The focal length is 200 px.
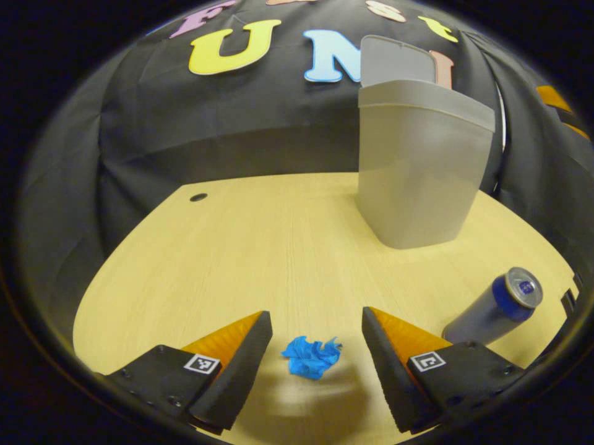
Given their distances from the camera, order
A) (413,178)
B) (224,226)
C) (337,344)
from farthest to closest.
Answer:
(224,226) > (413,178) > (337,344)

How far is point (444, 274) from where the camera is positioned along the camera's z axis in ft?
0.744

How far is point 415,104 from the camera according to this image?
16.6cm

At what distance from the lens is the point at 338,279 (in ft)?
0.814

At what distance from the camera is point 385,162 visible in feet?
0.833

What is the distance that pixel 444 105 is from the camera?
0.149m

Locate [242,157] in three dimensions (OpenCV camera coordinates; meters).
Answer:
(-0.183, -0.246, 0.611)

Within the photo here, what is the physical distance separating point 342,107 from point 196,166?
1.766 ft

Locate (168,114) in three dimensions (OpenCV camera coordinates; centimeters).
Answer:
(-46.5, -43.7, 48.7)

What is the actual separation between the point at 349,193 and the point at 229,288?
377mm

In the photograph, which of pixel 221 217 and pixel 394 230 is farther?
pixel 221 217

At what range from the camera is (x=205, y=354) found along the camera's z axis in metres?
0.073

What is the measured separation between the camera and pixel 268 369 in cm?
14.3

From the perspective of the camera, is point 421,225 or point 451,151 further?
point 421,225

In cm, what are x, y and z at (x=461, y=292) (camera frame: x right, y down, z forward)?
(23.0, 11.1, 18.9)

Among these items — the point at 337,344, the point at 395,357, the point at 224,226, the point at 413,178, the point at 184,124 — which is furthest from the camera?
the point at 184,124

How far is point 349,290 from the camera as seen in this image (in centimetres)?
22.9

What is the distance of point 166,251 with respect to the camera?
31.4cm

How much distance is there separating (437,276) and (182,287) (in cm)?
37.4

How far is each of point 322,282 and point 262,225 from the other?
0.182 m

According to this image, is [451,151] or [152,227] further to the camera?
[152,227]

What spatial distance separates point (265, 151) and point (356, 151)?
0.983ft

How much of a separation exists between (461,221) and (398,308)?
22.1 cm
